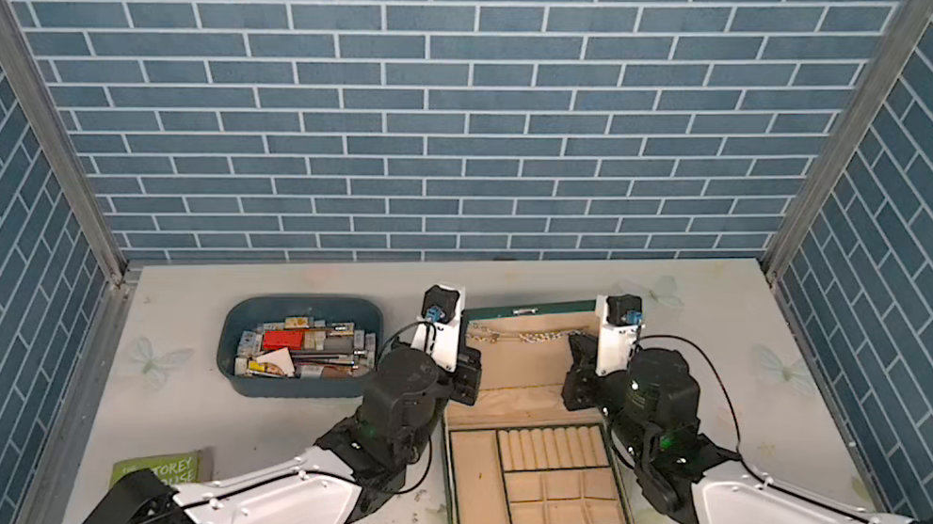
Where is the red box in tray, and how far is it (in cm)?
(272, 339), 111.0 cm
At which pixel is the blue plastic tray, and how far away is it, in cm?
(294, 345), 109.2 cm
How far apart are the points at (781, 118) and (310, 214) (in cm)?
75.9
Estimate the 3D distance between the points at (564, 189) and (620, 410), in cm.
50.1
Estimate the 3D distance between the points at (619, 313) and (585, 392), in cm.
11.0
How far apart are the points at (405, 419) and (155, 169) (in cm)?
69.8
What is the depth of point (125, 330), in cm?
114.2
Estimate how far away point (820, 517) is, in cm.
53.5
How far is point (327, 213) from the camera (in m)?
1.183
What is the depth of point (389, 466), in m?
0.682
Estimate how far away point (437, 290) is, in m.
0.710
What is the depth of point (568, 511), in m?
0.894
